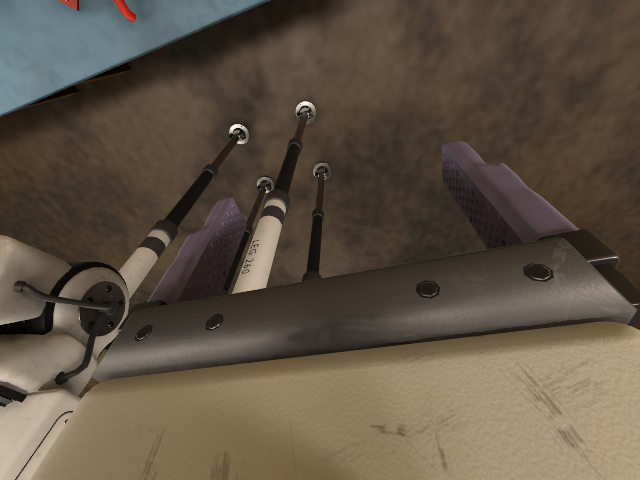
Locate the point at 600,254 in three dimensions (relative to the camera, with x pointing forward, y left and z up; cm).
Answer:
(6.5, -6.6, -0.3)

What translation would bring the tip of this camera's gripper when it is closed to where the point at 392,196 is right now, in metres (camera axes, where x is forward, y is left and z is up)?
(1.369, -0.389, 0.210)

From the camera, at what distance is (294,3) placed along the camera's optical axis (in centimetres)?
103.7

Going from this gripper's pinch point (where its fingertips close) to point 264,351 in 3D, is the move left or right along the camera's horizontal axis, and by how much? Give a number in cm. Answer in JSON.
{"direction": "left", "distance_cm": 1.9}

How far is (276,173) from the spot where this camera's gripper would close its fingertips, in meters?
1.37

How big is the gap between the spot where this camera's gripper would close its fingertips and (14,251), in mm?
295

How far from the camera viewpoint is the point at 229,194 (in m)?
1.55

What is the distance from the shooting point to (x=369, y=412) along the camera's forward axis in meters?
0.04

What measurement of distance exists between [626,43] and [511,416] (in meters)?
1.74

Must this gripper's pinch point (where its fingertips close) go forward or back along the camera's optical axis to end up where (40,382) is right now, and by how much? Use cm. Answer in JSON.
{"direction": "forward", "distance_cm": 8.9}

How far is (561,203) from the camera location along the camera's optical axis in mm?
1507

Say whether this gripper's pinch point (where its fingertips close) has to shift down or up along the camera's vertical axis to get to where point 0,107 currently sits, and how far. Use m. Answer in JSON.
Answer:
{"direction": "up", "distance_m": 0.247}

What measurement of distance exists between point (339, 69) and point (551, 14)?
0.80 metres

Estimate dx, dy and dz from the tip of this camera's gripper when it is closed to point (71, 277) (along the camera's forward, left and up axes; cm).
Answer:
(14.4, 27.0, -6.7)

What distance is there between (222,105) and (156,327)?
1411mm

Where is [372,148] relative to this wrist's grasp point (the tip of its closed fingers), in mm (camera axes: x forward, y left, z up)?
(1211, -250, 421)

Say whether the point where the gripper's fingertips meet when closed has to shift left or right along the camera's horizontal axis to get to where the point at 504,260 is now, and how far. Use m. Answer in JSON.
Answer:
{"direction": "right", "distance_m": 0.031}

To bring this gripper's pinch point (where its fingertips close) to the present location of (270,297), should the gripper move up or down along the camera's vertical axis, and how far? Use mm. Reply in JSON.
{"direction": "down", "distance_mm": 42}

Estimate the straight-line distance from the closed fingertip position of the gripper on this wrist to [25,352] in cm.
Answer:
30.0

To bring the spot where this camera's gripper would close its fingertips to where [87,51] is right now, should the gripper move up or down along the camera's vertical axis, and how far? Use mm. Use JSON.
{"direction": "up", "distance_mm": 318}
